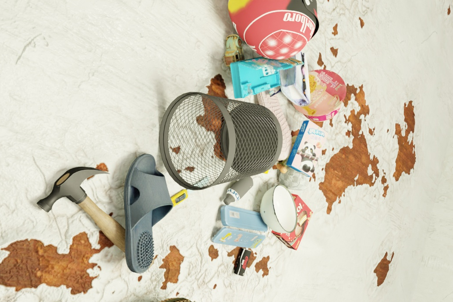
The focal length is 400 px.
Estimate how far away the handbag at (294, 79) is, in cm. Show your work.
Edges: (299, 52), (303, 106)
Real size ~ 16.8 cm
Apparent size = sqrt((303 - 299)**2 + (106 - 52)**2) = 54 px
Depth = focal length * real size / apparent size = 400 * 16.8 / 54 = 124.4 cm
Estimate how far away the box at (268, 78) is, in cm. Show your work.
Edges: (231, 78), (303, 63)
Real size ~ 19.6 cm
Apparent size = sqrt((303 - 231)**2 + (78 - 63)**2) = 74 px
Depth = focal length * real size / apparent size = 400 * 19.6 / 74 = 105.9 cm
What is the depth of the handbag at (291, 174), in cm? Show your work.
Edges: (296, 136), (279, 182)
Real size ~ 16.2 cm
Apparent size = sqrt((296 - 279)**2 + (182 - 136)**2) = 49 px
Depth = focal length * real size / apparent size = 400 * 16.2 / 49 = 132.2 cm
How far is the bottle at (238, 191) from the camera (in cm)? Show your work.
Edges: (250, 177), (224, 203)
Real size ~ 10.7 cm
Apparent size = sqrt((250 - 224)**2 + (203 - 177)**2) = 37 px
Depth = focal length * real size / apparent size = 400 * 10.7 / 37 = 115.7 cm
